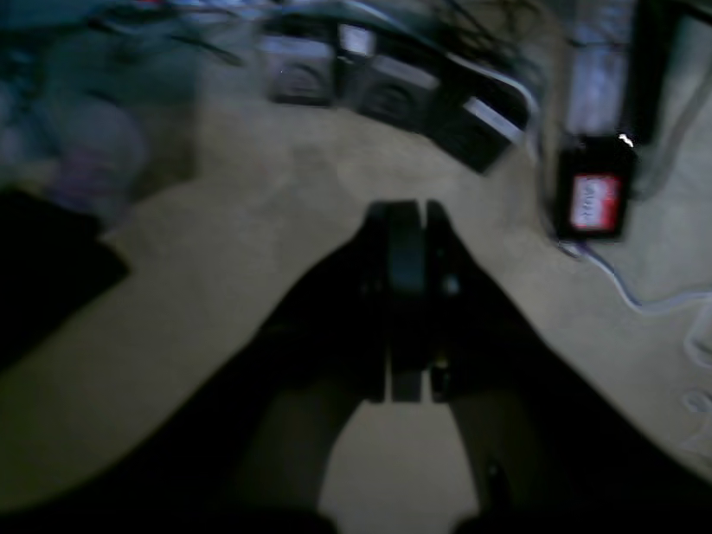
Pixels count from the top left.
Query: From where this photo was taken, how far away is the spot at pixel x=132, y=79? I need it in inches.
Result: approx. 23.9 in
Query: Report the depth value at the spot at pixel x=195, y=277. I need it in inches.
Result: approx. 31.6 in
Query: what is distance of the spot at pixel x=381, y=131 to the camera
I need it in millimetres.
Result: approx. 617 mm
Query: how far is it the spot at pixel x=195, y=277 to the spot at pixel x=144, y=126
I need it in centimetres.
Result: approx. 25.3 cm
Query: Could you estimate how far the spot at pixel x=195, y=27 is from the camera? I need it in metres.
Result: approx. 0.558 m
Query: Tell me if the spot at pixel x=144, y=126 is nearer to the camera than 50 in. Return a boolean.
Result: true
